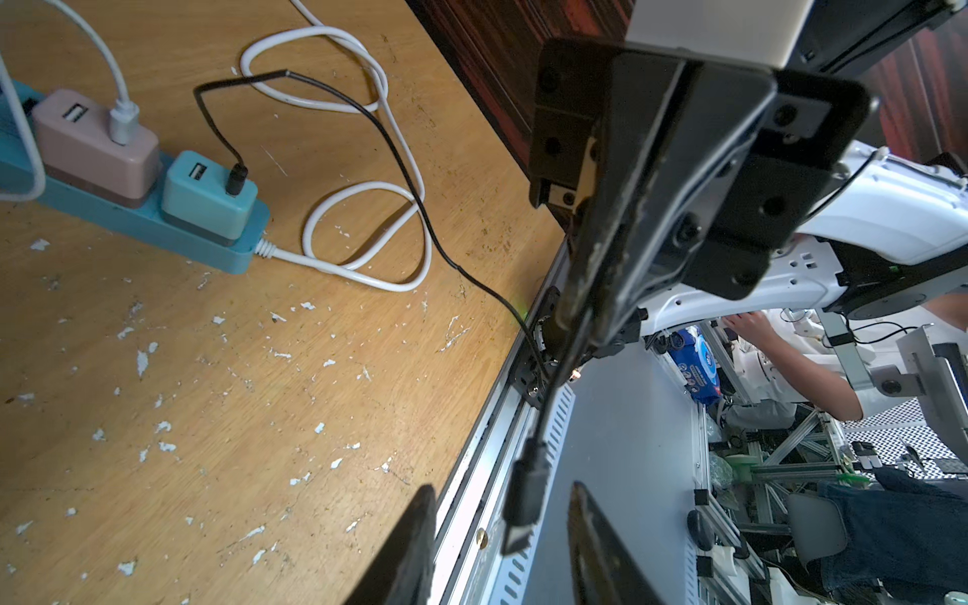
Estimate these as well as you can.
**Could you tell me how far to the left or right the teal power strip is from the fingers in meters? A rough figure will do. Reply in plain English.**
Around 0.24 m to the left.

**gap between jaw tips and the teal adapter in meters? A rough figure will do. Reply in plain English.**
roughly 0.23 m

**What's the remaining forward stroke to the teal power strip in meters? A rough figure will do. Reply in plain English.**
Looks like 0.15 m.

